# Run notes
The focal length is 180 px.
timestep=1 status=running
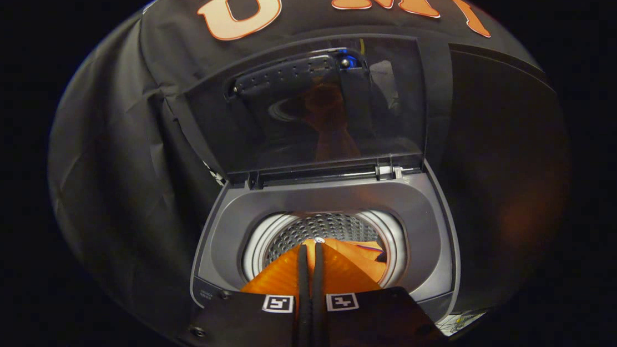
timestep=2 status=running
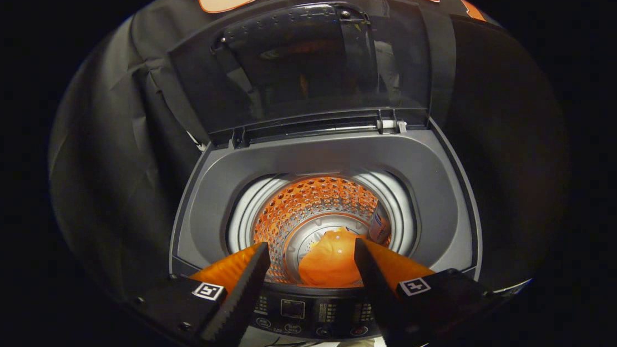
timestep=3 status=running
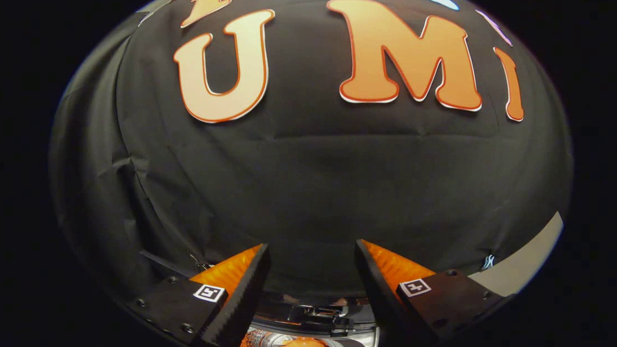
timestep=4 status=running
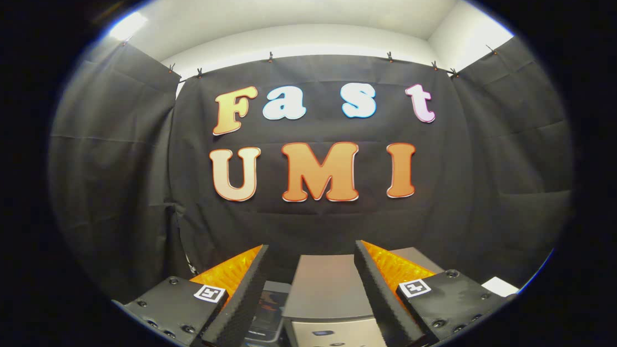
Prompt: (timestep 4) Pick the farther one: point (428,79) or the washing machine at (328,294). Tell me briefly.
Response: Point (428,79), by depth.

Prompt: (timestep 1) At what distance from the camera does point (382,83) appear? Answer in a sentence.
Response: It's about 18.6 centimeters away.

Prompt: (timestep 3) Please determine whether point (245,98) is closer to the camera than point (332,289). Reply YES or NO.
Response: YES.

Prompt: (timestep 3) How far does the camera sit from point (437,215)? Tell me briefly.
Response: 41.4 centimeters from the camera.

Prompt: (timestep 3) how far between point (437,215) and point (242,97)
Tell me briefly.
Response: 63.2 centimeters

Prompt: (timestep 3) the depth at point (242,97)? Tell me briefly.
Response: 34.8 centimeters, roughly.

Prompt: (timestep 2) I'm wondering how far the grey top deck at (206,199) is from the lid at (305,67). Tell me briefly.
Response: 26.2 centimeters or so.

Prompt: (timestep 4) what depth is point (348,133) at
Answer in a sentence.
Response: I'd estimate 88.2 centimeters.

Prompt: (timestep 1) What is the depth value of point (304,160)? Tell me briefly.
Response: Maybe 28.6 centimeters.

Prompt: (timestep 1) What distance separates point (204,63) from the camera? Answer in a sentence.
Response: The camera is 45.5 centimeters from point (204,63).

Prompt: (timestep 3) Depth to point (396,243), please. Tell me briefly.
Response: Somewhere near 48.6 centimeters.

